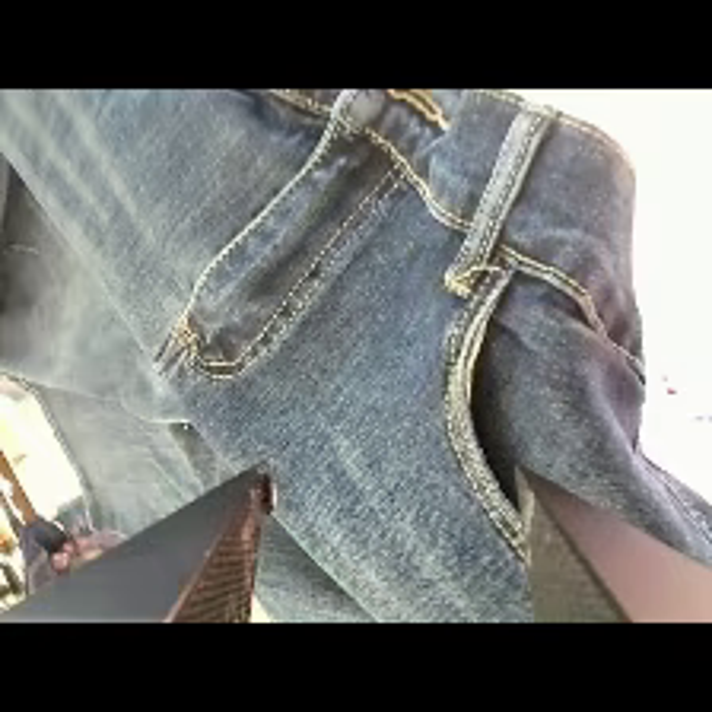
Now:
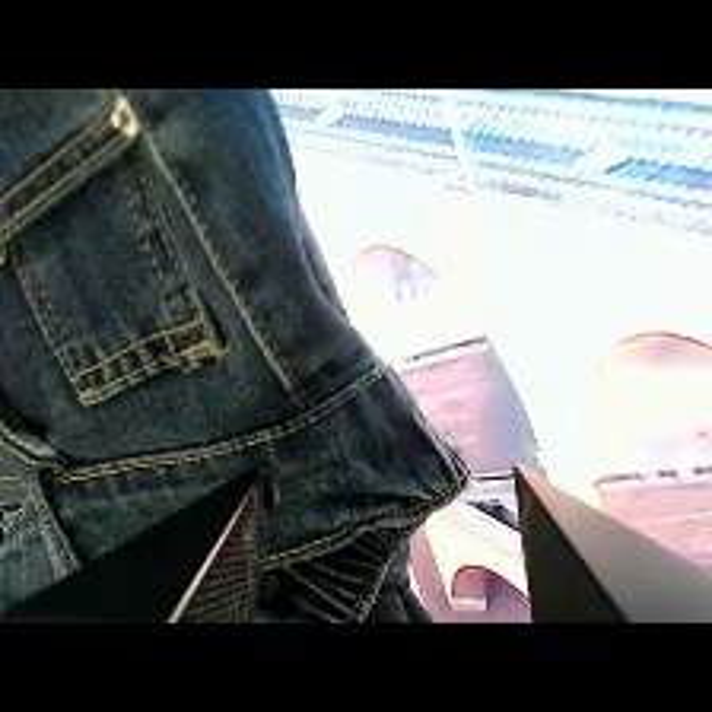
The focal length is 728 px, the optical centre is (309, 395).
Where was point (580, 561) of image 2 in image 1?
on the gripper
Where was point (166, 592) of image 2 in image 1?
on the gripper
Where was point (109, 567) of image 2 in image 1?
on the gripper
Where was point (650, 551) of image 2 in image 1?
on the gripper
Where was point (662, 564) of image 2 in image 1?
on the gripper
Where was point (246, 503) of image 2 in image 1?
on the gripper
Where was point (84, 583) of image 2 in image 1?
on the gripper
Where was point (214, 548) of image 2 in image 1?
on the gripper
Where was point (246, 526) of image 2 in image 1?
on the gripper
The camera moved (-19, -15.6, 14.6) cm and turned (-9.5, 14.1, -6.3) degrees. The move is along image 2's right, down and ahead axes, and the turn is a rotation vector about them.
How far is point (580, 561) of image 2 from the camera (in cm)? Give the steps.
In image 1: it moves with the camera, so can't triangulate
Estimated depth ≈ 12.4 cm
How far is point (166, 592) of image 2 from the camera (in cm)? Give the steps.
In image 1: it moves with the camera, so can't triangulate
Estimated depth ≈ 10.8 cm
